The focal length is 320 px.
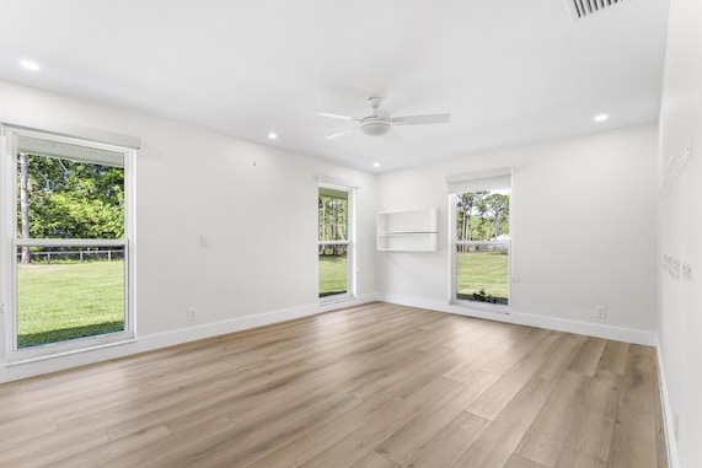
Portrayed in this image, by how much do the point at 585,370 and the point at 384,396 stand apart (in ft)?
6.51

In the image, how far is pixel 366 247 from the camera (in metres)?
6.22

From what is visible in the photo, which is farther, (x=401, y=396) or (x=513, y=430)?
(x=401, y=396)

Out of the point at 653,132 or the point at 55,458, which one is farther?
the point at 653,132

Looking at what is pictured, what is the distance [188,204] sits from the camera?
3.72 metres

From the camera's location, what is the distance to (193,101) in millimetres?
3123

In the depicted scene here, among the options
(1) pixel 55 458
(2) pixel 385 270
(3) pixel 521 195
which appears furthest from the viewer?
(2) pixel 385 270

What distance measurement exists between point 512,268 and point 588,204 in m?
1.23

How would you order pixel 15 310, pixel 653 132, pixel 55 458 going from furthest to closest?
pixel 653 132 → pixel 15 310 → pixel 55 458

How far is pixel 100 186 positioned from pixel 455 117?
3.88 metres

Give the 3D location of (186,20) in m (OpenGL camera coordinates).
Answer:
(-1.05, 1.36, -2.00)

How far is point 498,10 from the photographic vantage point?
199cm

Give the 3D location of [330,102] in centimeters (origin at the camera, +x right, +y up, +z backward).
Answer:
(-22, 129, -316)

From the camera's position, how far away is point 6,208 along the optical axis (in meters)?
2.61

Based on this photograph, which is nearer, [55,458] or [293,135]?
[55,458]

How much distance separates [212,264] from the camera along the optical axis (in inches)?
154

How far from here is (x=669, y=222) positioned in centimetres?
223

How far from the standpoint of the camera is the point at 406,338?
3909 millimetres

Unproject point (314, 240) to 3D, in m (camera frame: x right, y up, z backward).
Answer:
(-0.62, -0.11, -5.18)

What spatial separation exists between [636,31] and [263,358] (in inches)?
153

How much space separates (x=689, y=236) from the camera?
4.45 feet

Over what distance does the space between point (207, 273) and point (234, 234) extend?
616mm

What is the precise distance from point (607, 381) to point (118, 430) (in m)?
3.74
